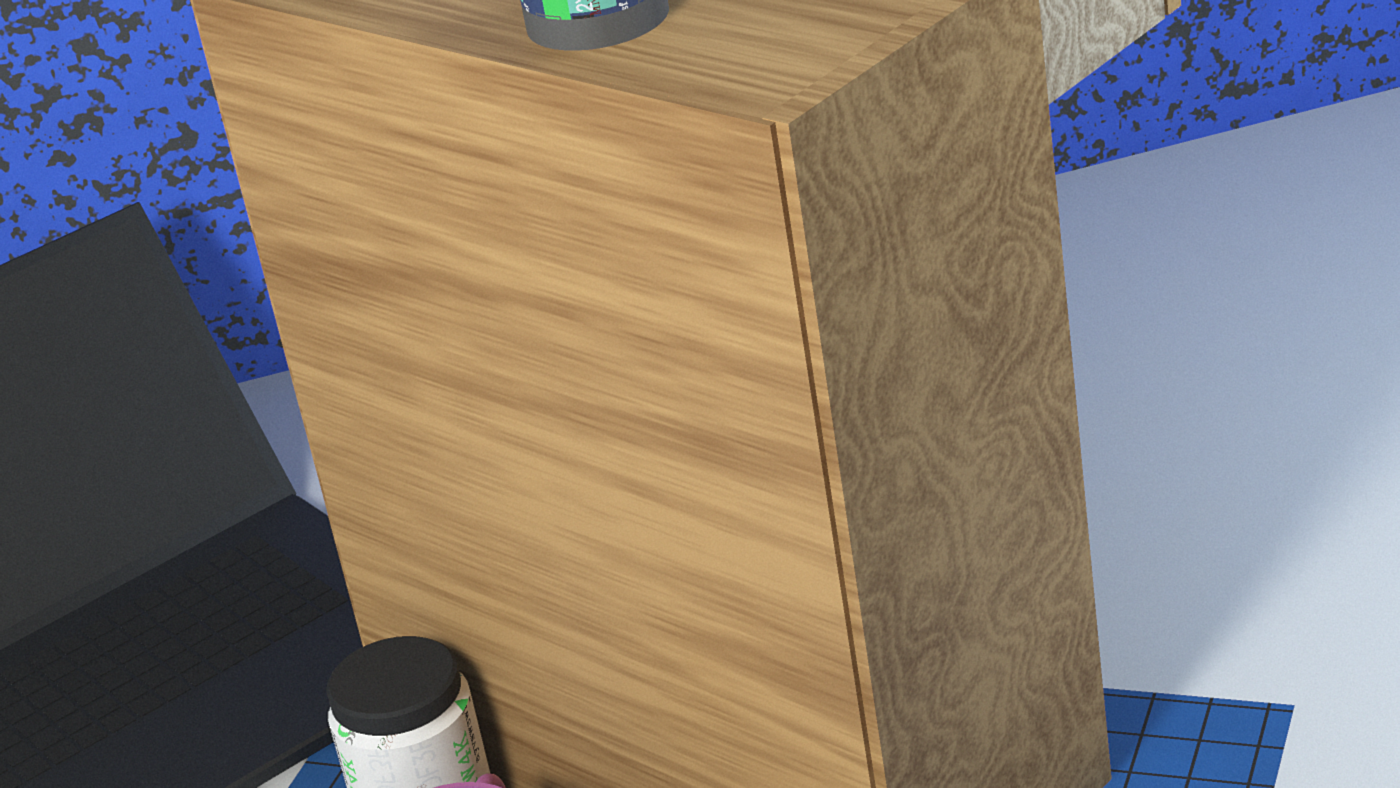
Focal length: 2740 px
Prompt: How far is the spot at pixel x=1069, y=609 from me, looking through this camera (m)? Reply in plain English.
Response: Roughly 1.39 m from the viewpoint.

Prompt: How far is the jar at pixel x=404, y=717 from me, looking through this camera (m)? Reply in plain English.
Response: Roughly 1.43 m from the viewpoint.

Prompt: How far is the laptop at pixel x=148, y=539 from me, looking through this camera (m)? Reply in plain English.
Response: Roughly 1.76 m from the viewpoint.

